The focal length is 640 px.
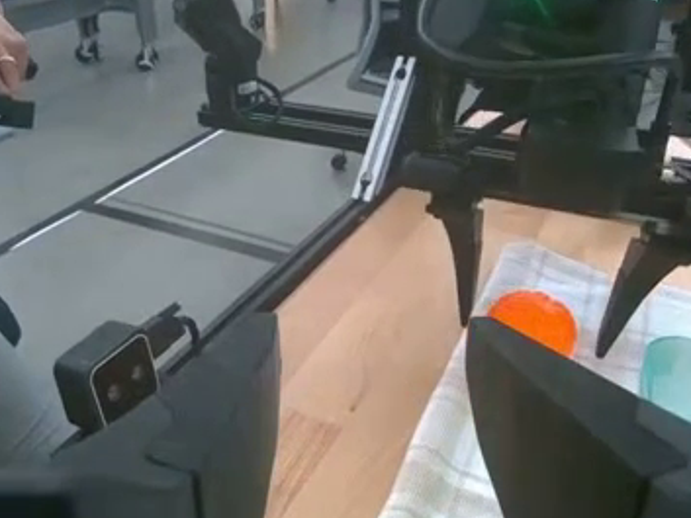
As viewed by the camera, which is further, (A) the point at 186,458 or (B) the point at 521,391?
(B) the point at 521,391

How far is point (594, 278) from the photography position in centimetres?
47.6

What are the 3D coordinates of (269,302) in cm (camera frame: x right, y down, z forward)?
(-5.5, 3.1, 45.6)

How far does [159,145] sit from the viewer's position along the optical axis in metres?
3.07

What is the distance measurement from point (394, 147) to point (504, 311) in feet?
0.92

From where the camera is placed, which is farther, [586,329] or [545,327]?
[586,329]

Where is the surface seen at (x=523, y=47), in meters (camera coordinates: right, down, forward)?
(0.088, -0.105, 0.318)

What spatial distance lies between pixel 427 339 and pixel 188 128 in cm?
308.8

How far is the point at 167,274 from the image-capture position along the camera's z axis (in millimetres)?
2043

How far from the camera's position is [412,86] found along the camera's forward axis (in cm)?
62.3

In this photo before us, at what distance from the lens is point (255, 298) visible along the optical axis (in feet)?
1.51

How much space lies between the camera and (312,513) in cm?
30.6

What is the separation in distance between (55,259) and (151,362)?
2.00 m

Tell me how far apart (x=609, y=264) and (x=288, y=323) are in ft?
0.83

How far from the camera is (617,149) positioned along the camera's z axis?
0.30m

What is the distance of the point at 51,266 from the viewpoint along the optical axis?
6.901 feet

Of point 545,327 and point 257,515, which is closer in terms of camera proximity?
point 257,515

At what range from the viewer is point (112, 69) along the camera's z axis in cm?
427.0

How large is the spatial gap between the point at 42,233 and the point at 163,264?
0.58 m

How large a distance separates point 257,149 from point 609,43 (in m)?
2.79

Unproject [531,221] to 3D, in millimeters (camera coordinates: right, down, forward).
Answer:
(161, -32, 562)

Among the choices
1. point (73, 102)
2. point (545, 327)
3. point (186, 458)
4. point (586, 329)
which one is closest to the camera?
point (186, 458)

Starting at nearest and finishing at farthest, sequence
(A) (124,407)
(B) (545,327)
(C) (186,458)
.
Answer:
(C) (186,458), (A) (124,407), (B) (545,327)
